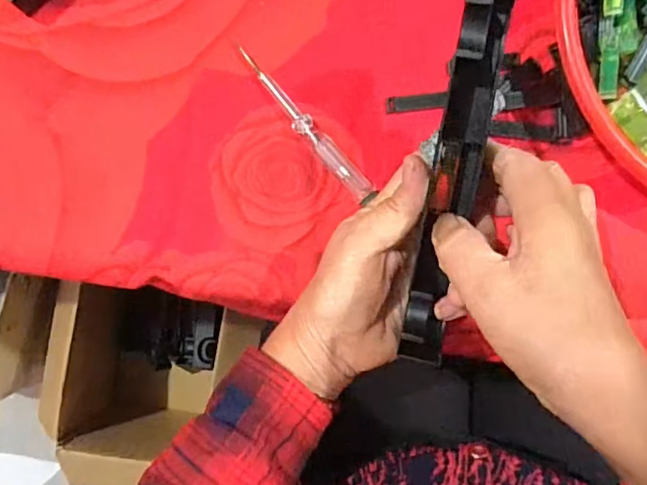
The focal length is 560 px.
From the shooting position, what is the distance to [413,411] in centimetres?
43.8

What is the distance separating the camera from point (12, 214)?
0.368 meters

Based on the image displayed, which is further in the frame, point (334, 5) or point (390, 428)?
point (390, 428)

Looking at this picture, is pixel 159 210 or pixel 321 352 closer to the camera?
pixel 321 352

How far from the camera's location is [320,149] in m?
0.353

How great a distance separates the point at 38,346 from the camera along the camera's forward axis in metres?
0.780

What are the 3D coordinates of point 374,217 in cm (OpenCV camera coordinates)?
(2.8, -1.4, 30.8)

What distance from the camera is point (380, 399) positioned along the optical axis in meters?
0.438

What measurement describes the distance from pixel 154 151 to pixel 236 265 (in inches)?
3.64

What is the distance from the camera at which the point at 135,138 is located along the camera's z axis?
36.8cm

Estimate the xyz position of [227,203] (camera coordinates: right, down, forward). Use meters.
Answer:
(-0.062, -0.025, 0.360)

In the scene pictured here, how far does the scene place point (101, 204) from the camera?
1.204 feet

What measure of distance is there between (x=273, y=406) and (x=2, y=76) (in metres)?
0.277

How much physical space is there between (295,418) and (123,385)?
0.639m

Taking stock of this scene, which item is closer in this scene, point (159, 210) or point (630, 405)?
point (630, 405)

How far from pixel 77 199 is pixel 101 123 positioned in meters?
0.052

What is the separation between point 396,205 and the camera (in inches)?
11.97

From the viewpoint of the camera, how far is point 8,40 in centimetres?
36.9

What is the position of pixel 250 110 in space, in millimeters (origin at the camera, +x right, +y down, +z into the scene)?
(-47, -85, 361)

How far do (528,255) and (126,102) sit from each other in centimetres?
26.8

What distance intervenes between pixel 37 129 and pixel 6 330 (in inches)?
17.46

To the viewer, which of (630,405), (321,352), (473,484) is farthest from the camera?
(473,484)

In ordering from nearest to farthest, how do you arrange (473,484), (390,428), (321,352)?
(321,352), (473,484), (390,428)
